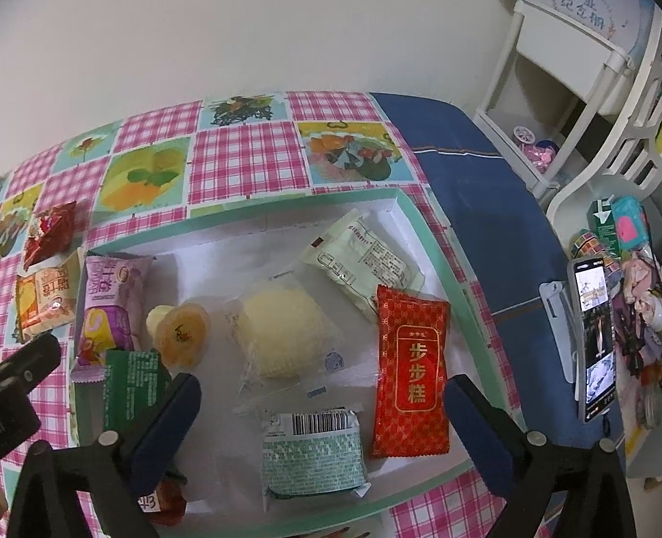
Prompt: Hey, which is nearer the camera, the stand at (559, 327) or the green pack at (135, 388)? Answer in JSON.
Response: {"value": "green pack"}

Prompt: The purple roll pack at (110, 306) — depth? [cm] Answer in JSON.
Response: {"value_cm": 16}

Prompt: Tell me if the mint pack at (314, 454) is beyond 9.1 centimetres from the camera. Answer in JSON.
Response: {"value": true}

